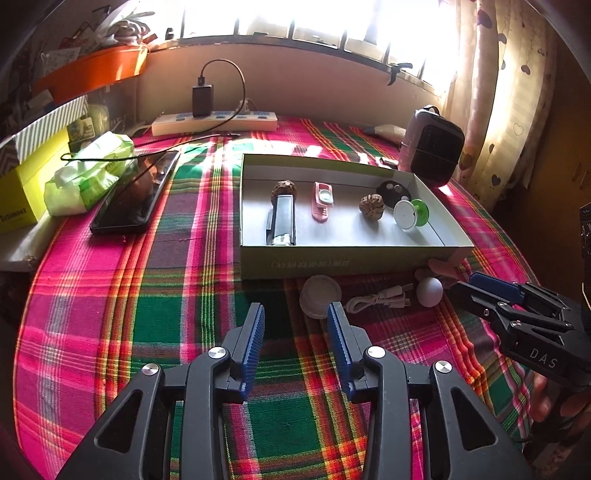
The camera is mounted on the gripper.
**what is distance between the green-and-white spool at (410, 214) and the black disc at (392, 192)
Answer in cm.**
I get 5.1 cm.

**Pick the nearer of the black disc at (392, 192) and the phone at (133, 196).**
The phone is closer.

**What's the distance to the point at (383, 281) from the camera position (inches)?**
I'd estimate 7.4 in.

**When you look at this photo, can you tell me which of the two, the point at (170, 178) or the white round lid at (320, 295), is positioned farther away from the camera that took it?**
The point at (170, 178) is further.

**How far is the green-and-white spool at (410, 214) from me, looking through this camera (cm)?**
The depth is 22.6 cm.

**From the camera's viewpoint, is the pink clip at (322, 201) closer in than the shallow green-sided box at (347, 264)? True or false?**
False.

